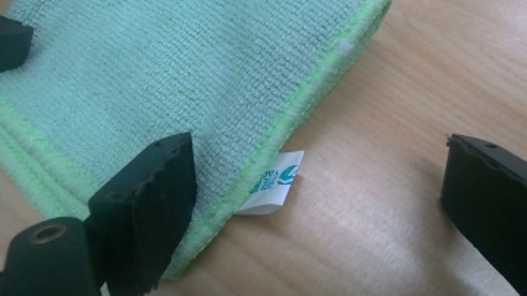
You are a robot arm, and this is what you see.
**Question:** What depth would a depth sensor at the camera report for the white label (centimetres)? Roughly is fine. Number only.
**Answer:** 9

